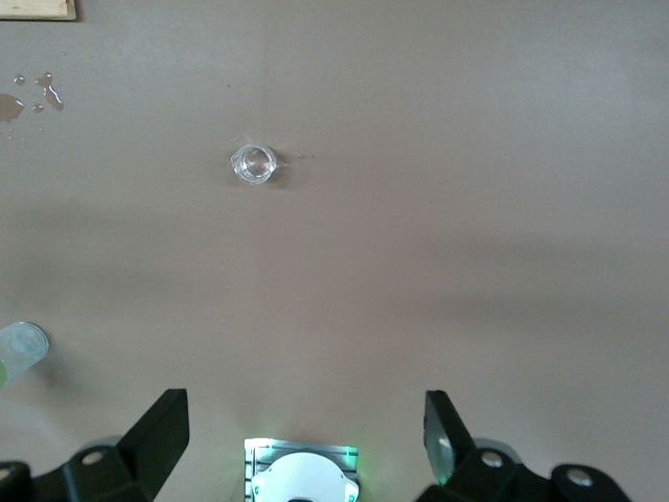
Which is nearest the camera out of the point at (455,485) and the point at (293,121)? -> the point at (455,485)
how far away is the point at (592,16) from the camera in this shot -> 49.0 cm
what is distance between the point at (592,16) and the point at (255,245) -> 52.2 cm
